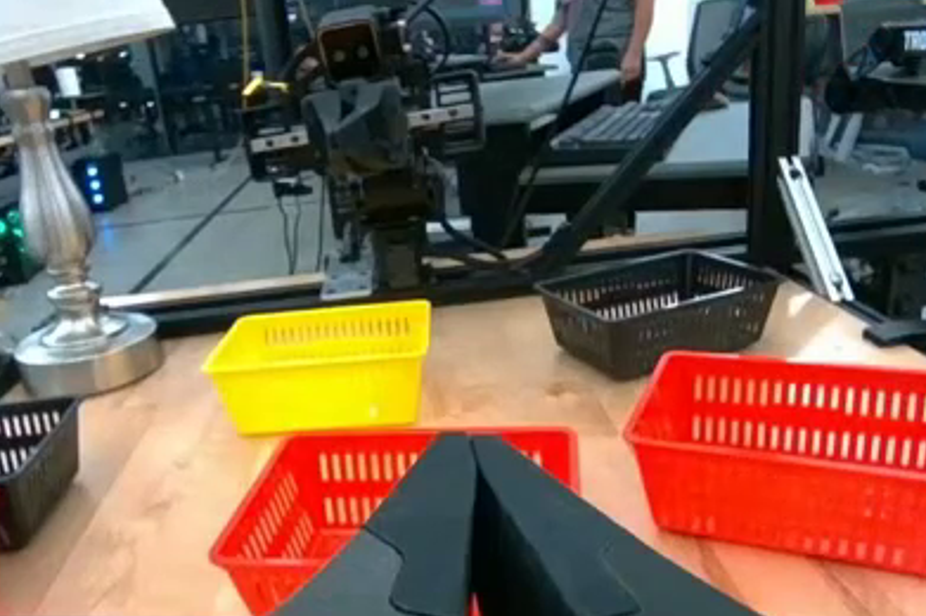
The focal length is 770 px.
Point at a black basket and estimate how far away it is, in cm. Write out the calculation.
Pixel: (676, 321)
Endpoints: (555, 338), (774, 287)
Size in the image = sqrt((774 - 555)**2 + (338 - 287)**2) = 225 px
True size ~ 16.3 cm
Distance = focal length * true size / size in the image = 770 * 16.3 / 225 = 55.8 cm
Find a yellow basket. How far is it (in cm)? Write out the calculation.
Pixel: (318, 368)
Endpoints: (212, 375), (422, 361)
Size in the image = sqrt((422 - 212)**2 + (375 - 361)**2) = 210 px
True size ~ 14.0 cm
Distance = focal length * true size / size in the image = 770 * 14.0 / 210 = 51.3 cm
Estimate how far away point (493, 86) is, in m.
1.349
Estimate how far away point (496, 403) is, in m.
0.541
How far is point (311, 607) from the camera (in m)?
0.061
